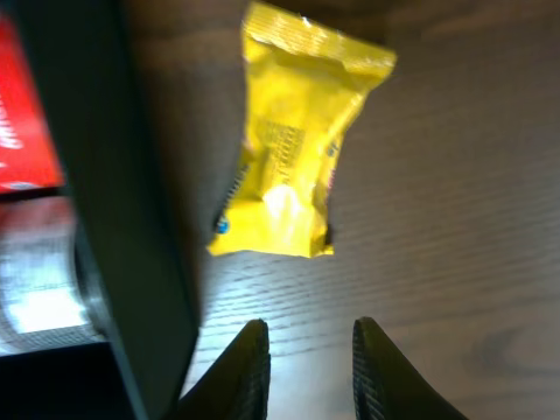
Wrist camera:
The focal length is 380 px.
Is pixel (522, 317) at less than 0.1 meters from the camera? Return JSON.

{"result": false}

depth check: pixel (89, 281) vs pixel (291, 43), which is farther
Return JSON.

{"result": "pixel (291, 43)"}

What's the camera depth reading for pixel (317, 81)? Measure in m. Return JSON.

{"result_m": 0.158}

